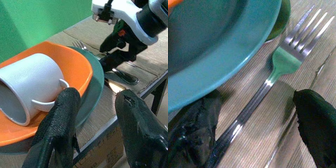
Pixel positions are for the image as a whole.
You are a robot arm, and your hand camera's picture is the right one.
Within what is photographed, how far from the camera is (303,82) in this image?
0.12 metres

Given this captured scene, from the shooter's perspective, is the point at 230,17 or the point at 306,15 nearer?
the point at 230,17

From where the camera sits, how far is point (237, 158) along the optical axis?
0.09 metres

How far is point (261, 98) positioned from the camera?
0.356 feet

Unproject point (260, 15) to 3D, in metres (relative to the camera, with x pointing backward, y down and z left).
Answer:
(-0.093, -0.046, -0.006)

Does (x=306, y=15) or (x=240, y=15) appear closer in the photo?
(x=240, y=15)

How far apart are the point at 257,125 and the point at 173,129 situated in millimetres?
57

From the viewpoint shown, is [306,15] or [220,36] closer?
[220,36]

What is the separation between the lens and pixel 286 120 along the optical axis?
0.11 meters

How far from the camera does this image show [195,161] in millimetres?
60

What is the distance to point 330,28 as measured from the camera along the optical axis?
0.14m

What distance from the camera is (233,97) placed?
0.347 ft

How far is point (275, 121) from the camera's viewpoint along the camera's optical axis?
10.5 cm

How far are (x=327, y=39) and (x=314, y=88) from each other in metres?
0.05

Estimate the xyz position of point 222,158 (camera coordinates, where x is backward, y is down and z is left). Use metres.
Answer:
(-0.091, 0.048, 0.019)

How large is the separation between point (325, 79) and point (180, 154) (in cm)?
11.7
